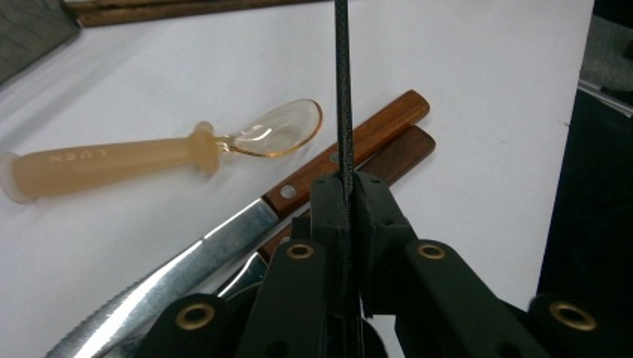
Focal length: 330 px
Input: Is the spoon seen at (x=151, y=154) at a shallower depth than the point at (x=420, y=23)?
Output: Yes.
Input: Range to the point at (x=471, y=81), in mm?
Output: 195 mm.
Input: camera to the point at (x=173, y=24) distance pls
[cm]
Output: 19.3 cm.
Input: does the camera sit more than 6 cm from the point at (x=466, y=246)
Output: Yes.
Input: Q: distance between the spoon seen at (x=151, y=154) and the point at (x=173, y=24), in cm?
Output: 10.0 cm.
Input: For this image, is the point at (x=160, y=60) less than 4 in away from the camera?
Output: No.
